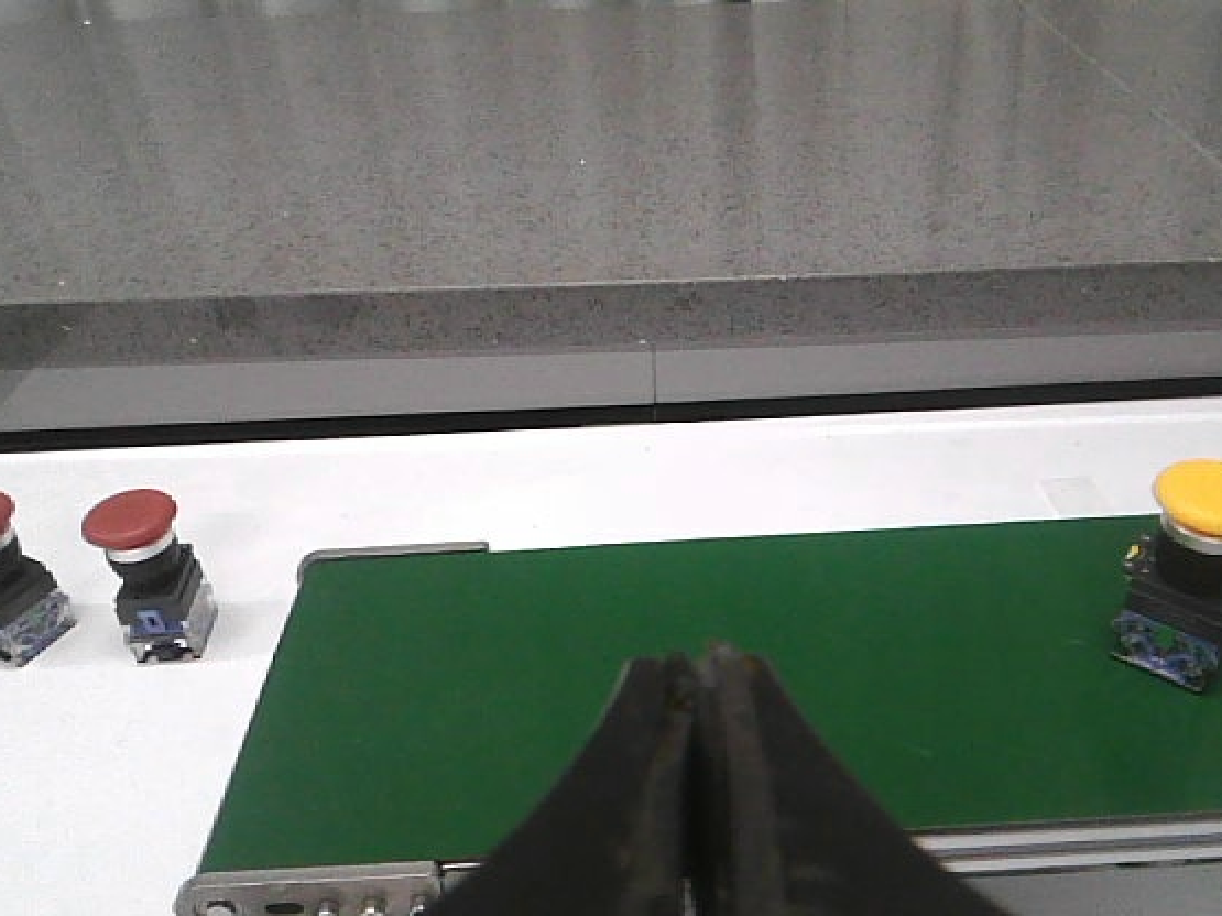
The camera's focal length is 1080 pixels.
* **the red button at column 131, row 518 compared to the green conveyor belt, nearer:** The green conveyor belt
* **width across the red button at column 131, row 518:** 1.5 in
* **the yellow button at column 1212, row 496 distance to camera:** 14.4 in
